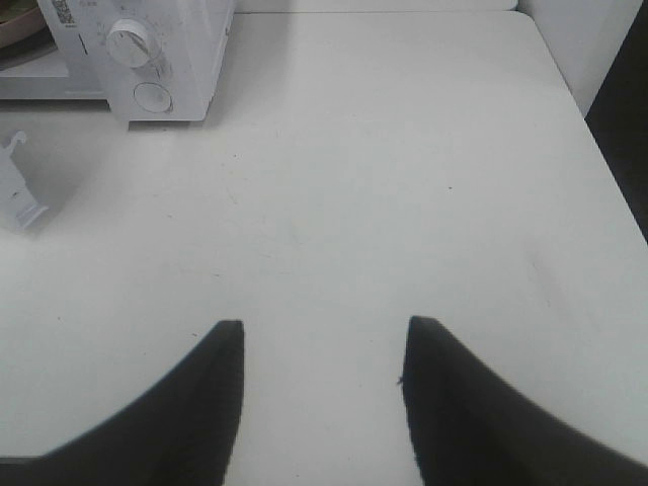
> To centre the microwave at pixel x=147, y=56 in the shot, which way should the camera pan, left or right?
left
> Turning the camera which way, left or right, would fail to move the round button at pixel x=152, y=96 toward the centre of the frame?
right
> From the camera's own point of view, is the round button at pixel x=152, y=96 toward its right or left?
left
